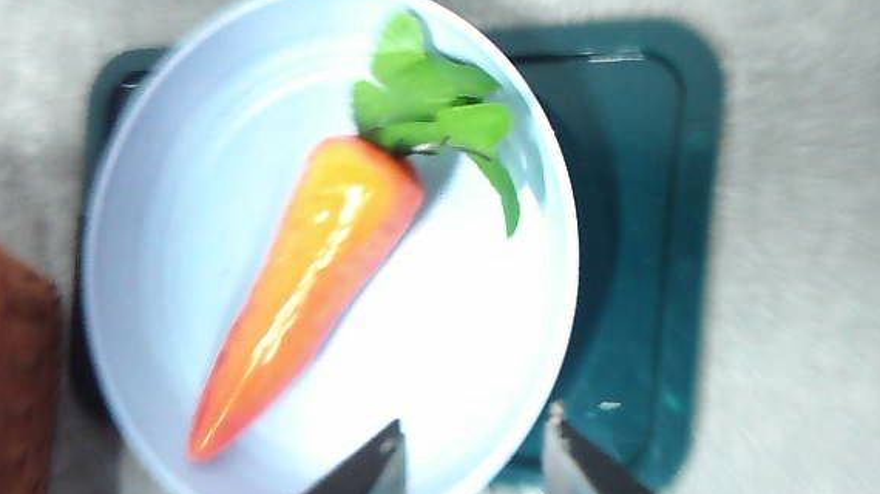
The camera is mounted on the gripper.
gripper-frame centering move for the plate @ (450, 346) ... Left 1.0 centimetres; down 3.3 centimetres.
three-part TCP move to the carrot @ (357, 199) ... Left 3.8 centimetres; up 2.3 centimetres; forward 11.2 centimetres.
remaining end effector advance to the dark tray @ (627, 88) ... 13.6 centimetres.
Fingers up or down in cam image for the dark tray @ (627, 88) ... Up.
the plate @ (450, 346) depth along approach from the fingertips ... 12.3 centimetres.
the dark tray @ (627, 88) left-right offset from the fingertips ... Right 4.9 centimetres.
